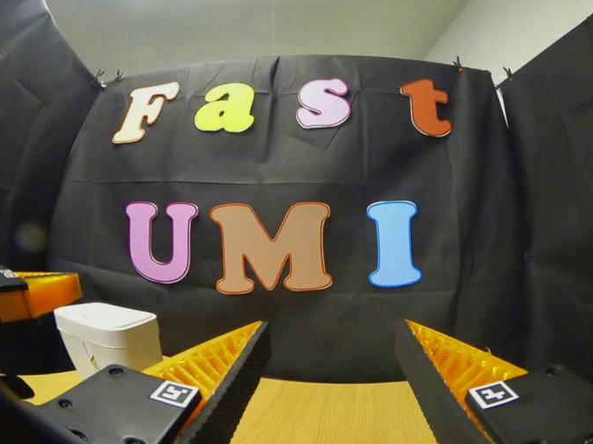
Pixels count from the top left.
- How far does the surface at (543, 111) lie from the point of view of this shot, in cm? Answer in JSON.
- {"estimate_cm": 66}
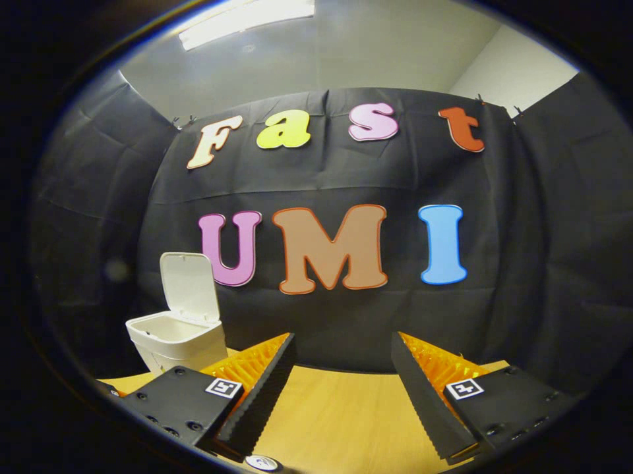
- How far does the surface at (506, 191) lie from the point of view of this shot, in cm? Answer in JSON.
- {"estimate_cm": 52}
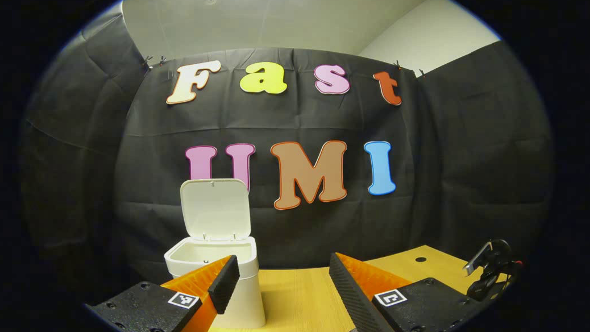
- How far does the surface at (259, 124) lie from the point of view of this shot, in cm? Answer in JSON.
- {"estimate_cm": 72}
